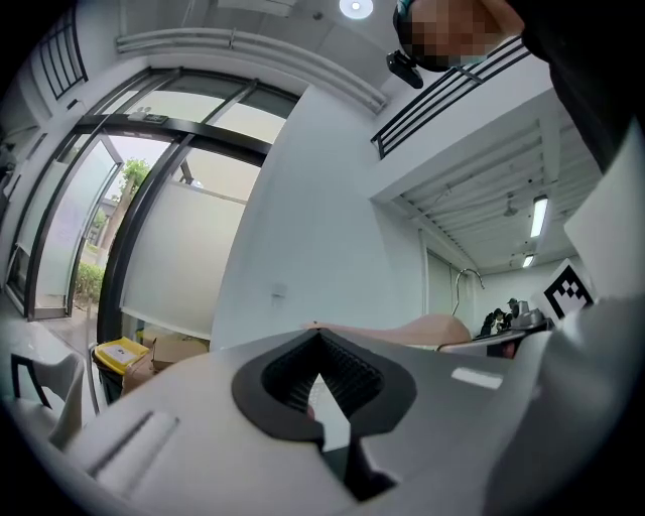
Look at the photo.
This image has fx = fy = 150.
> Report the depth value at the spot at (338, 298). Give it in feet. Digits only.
4.0
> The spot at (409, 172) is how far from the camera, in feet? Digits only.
4.4
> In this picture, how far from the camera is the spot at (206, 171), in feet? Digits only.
4.1
